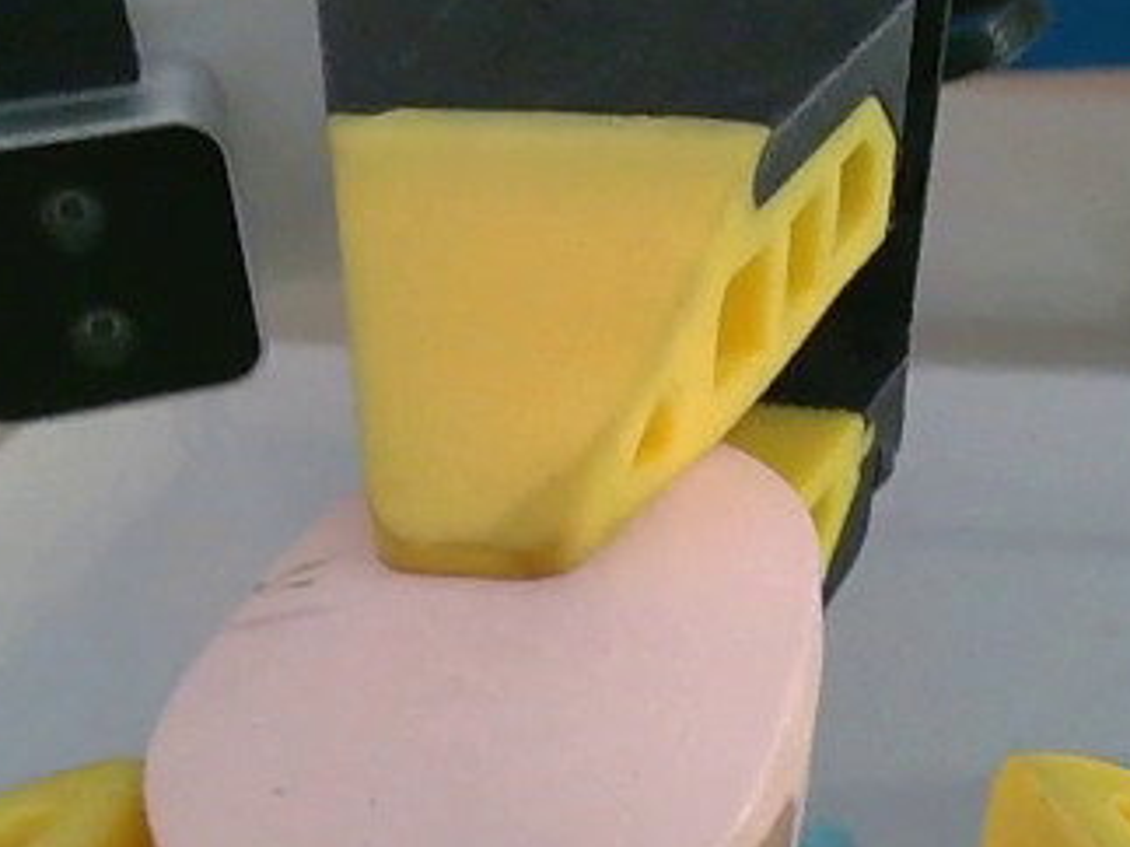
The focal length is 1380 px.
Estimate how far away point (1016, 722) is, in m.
0.478
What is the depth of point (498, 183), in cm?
10.3
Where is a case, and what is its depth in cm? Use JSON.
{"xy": [491, 775], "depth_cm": 8.0}
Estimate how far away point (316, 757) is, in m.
0.082
